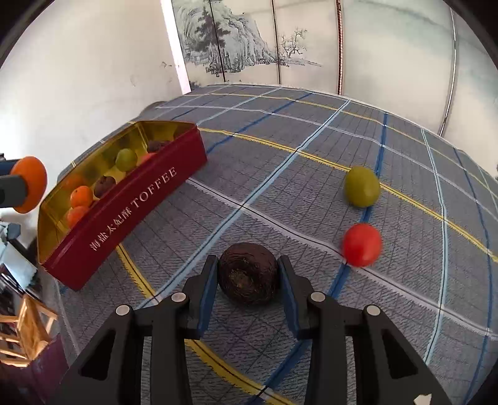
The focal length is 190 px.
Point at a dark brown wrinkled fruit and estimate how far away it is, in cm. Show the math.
Pixel: (248, 270)
Edge pixels: (248, 242), (248, 304)
Size in the image = 304 - 242 = 62 px
Actual size ≈ 3.6 cm
Distance = focal length × actual size / size in the image = 190 × 3.6 / 62 = 11.0 cm
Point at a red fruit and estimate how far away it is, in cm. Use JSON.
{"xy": [362, 244], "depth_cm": 10.9}
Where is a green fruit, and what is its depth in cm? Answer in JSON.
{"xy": [362, 186], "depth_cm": 14.1}
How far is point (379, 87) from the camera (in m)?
0.507
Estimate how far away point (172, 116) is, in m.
0.398
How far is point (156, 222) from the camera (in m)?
0.174
